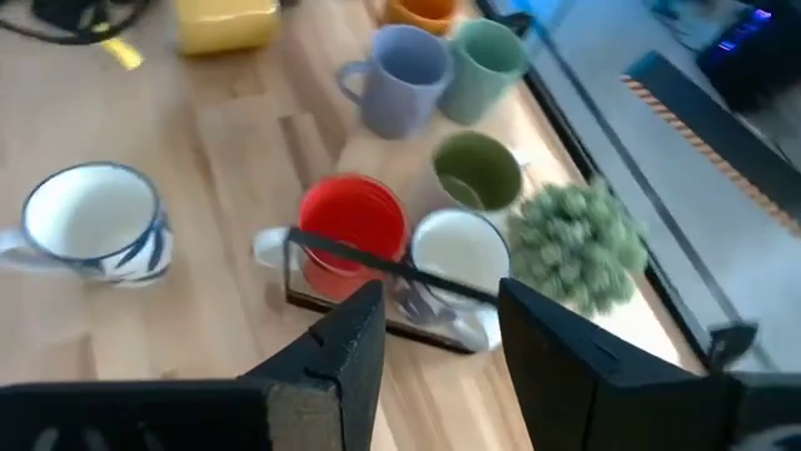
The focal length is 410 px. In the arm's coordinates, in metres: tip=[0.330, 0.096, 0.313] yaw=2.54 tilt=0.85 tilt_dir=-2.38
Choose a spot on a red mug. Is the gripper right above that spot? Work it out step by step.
Red mug: pixel (352, 208)
Spot straight below the gripper: (340, 390)
Gap right in the image: about -0.012 m (as if seen from straight overhead; perspective puts the point's pixel right of the landing spot)
Gap up in the image: about 0.132 m
Image right, in the arm's axes = (cos(yaw), sin(yaw)) = (cos(2.54), sin(2.54)) = (-0.824, 0.566)
Image up, in the arm's axes = (-sin(yaw), cos(yaw)) = (-0.566, -0.824)
Move = gap right * image right + gap up * image up = -0.012 * (-0.824, 0.566) + 0.132 * (-0.566, -0.824) = (-0.065, -0.116) m
Target = tip + move = (0.330, 0.096) + (-0.065, -0.116) = (0.265, -0.020) m
Length of the move = sqrt((-0.065)^2 + (-0.116)^2) = 0.133 m
Lined up (within 0.02 m)? 0.133 >= 0.02, so no
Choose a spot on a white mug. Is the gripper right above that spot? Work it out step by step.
White mug: pixel (457, 248)
Spot straight below the gripper: (340, 390)
Gap right in the image: about 0.074 m
Gap up in the image: about 0.098 m
Image right, in the arm's axes = (cos(yaw), sin(yaw)) = (cos(2.54), sin(2.54)) = (-0.824, 0.566)
Image up, in the arm's axes = (-sin(yaw), cos(yaw)) = (-0.566, -0.824)
Move = gap right * image right + gap up * image up = 0.074 * (-0.824, 0.566) + 0.098 * (-0.566, -0.824) = (-0.116, -0.039) m
Target = tip + move = (0.330, 0.096) + (-0.116, -0.039) = (0.214, 0.057) m
Length of the move = sqrt((-0.116)^2 + (-0.039)^2) = 0.122 m
Lined up (within 0.02 m)? 0.122 >= 0.02, so no
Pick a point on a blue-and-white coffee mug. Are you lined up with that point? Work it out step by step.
Blue-and-white coffee mug: pixel (93, 232)
Spot straight below the gripper: (340, 390)
Gap right in the image: about -0.209 m
Gap up in the image: about 0.101 m
Image right, in the arm's axes = (cos(yaw), sin(yaw)) = (cos(2.54), sin(2.54)) = (-0.824, 0.566)
Image up, in the arm's axes = (-sin(yaw), cos(yaw)) = (-0.566, -0.824)
Move = gap right * image right + gap up * image up = -0.209 * (-0.824, 0.566) + 0.101 * (-0.566, -0.824) = (0.115, -0.202) m
Target = tip + move = (0.330, 0.096) + (0.115, -0.202) = (0.445, -0.106) m
Length of the move = sqrt(0.115^2 + (-0.202)^2) = 0.232 m
Lined up (within 0.02 m)? 0.232 >= 0.02, so no
